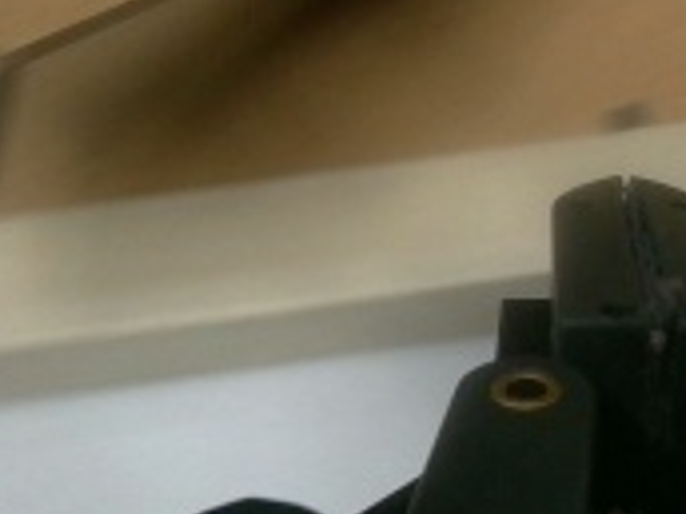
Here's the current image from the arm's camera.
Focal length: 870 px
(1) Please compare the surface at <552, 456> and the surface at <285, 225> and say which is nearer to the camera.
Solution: The surface at <552, 456>.
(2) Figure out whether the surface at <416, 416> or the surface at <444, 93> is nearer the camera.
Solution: The surface at <416, 416>.
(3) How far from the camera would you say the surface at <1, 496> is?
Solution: Around 155 millimeters.
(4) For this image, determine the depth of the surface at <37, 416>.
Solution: Around 160 millimeters.
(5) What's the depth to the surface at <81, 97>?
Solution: Around 191 millimeters.
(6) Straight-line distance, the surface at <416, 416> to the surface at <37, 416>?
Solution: Around 64 millimeters.
